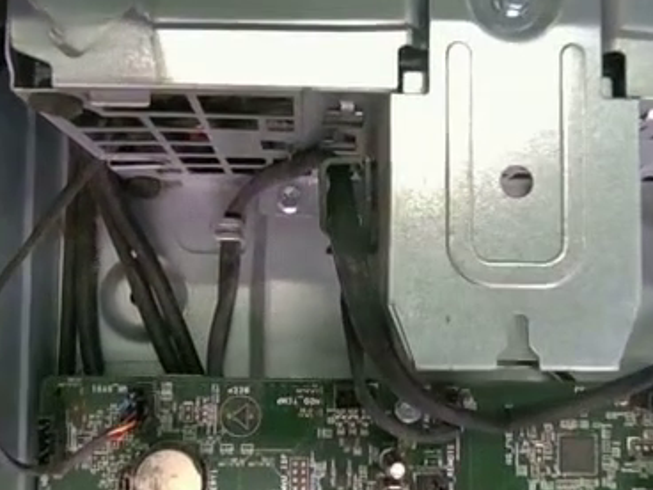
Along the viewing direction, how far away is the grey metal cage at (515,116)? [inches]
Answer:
around 5.3 inches
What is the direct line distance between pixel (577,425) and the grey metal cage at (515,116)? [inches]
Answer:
around 4.6 inches
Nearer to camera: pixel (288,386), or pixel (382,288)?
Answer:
pixel (382,288)
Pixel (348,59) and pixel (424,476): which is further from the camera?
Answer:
pixel (424,476)
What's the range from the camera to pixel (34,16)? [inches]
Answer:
around 5.4 inches
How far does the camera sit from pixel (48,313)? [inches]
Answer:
around 8.5 inches
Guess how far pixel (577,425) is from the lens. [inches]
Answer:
around 8.3 inches
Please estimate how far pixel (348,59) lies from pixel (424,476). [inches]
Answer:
around 5.0 inches
